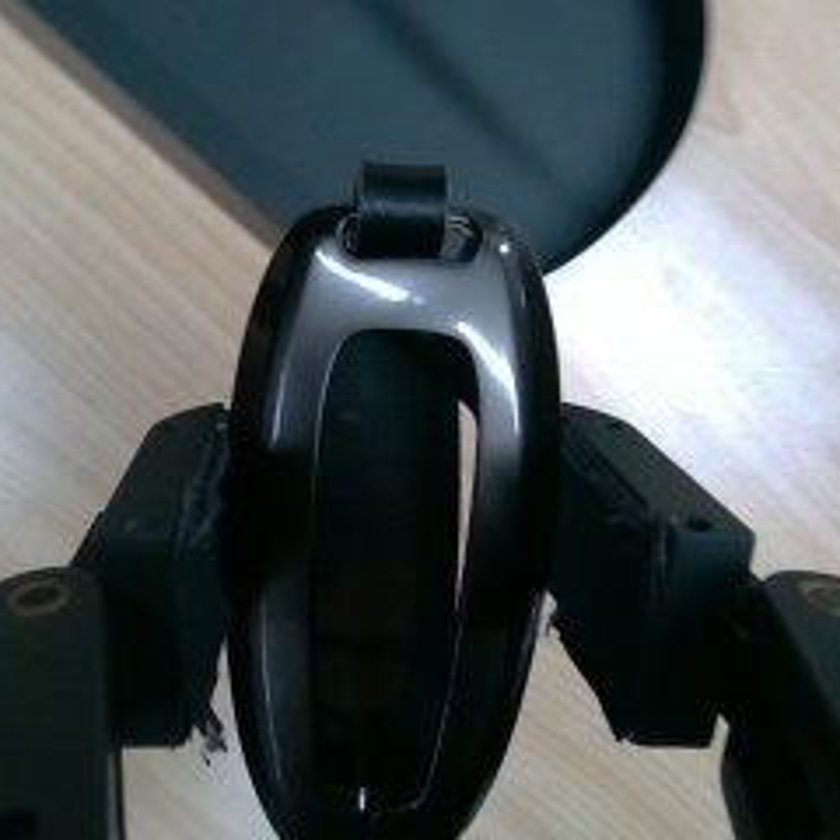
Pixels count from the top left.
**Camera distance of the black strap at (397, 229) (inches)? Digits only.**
3

